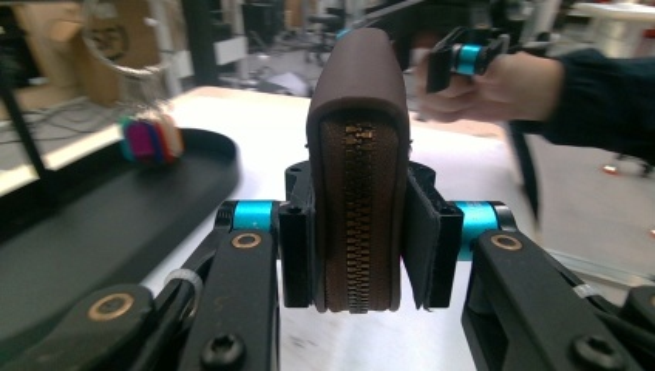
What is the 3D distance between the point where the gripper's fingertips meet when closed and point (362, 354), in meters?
0.131

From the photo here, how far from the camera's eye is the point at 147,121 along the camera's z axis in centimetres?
34.7

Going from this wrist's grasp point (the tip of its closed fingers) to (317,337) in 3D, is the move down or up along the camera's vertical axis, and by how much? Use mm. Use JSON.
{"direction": "down", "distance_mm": 89}

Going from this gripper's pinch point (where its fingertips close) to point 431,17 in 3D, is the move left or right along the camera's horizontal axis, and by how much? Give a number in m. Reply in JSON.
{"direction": "right", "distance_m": 0.062}

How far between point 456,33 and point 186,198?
0.273 m

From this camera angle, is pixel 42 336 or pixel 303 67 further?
pixel 303 67

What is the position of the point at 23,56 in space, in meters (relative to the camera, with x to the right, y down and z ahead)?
(-1.877, -0.798, 2.060)

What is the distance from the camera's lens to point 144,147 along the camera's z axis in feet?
1.167

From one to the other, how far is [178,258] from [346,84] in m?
0.237

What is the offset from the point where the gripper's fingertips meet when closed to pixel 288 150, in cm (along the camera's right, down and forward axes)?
(-6.0, -5.2, 31.2)

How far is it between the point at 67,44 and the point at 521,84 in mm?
2601

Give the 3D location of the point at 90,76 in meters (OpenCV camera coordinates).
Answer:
(-1.526, -0.701, 2.138)

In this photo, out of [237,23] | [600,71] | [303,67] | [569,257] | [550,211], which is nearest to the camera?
[600,71]

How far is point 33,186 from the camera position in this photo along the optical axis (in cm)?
29.5

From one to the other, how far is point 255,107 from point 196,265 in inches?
20.14

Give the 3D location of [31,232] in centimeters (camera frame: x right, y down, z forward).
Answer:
(-25.3, 4.0, 28.4)

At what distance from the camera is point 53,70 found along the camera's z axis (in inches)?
83.97

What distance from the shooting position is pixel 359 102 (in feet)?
0.241

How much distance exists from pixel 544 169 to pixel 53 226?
6.397 feet

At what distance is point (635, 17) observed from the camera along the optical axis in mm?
1965

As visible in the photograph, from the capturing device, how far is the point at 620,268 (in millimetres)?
1142

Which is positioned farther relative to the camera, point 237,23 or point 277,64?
point 277,64

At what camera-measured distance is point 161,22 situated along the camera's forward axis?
1.917 metres

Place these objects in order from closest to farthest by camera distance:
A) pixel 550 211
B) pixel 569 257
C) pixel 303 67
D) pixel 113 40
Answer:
pixel 569 257
pixel 550 211
pixel 113 40
pixel 303 67

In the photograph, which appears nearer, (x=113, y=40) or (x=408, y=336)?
(x=408, y=336)

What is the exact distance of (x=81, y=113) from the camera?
2.125 metres

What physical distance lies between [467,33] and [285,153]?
0.260 m
